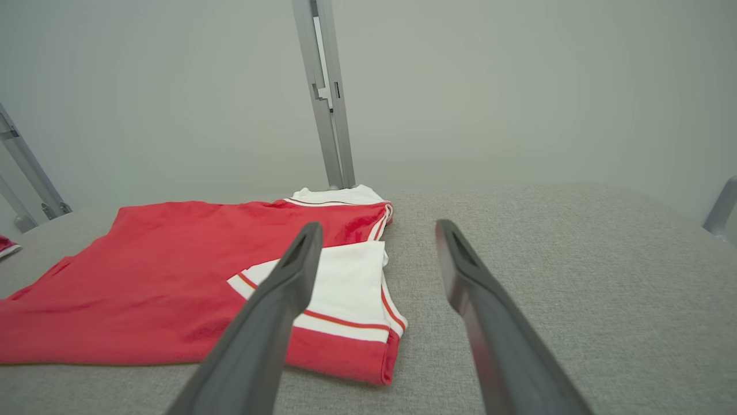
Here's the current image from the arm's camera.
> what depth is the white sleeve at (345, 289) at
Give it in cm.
Maybe 23.6 centimeters.
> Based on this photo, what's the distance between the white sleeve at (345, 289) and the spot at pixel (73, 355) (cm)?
The distance is about 23.2 centimeters.
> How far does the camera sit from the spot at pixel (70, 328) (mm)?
The spot at pixel (70, 328) sits about 242 millimeters away.
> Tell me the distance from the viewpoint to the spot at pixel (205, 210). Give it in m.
Its depth is about 0.417 meters.
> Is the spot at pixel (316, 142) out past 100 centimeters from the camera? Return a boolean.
False
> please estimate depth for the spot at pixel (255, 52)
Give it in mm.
It's roughly 636 millimeters from the lens.
